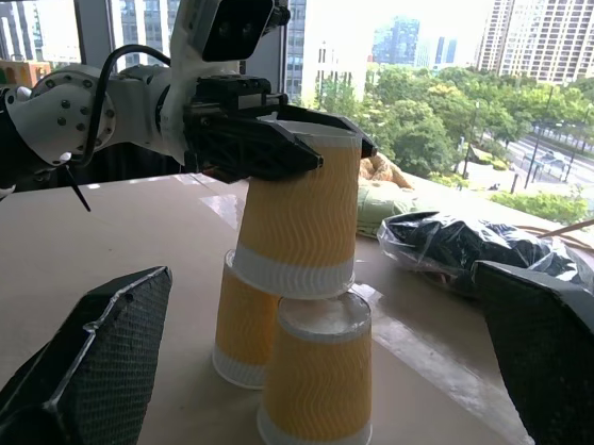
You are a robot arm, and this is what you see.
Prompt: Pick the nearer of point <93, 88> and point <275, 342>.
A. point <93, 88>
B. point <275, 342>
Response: B

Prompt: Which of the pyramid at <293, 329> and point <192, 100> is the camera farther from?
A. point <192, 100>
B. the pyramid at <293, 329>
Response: A

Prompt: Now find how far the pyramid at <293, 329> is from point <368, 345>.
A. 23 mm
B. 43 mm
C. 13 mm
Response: B

